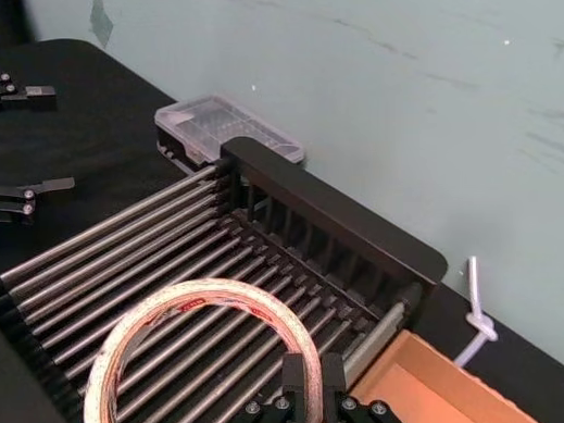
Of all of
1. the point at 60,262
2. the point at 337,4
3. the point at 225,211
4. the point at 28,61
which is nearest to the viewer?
the point at 60,262

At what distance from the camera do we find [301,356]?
0.553 ft

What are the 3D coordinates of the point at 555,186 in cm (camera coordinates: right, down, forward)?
(19.4, -1.8, 29.6)

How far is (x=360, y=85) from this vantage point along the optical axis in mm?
378

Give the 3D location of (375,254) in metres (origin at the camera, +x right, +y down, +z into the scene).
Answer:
(0.067, 0.031, 0.303)

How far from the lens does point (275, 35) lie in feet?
1.396

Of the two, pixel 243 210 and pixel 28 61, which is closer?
pixel 243 210

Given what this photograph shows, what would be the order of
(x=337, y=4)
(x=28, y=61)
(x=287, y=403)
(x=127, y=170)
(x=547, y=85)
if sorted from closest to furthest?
1. (x=287, y=403)
2. (x=547, y=85)
3. (x=337, y=4)
4. (x=127, y=170)
5. (x=28, y=61)

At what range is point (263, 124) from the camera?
0.477 metres

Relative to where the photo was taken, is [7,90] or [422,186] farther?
[422,186]

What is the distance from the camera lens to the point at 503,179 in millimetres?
321

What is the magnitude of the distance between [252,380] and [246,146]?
193mm

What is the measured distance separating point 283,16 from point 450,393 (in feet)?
1.160

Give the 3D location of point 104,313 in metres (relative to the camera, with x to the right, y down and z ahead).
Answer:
(-0.136, 0.079, 0.328)

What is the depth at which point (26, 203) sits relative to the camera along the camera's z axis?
0.267 meters

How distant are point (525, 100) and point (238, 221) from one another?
0.254 m

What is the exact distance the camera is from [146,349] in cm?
30.7

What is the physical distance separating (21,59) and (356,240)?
2.054 feet

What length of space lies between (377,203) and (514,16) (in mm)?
197

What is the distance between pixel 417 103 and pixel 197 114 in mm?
244

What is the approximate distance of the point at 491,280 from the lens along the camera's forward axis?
36.3cm

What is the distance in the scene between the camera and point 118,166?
486 millimetres

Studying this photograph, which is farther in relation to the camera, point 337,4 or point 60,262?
point 337,4
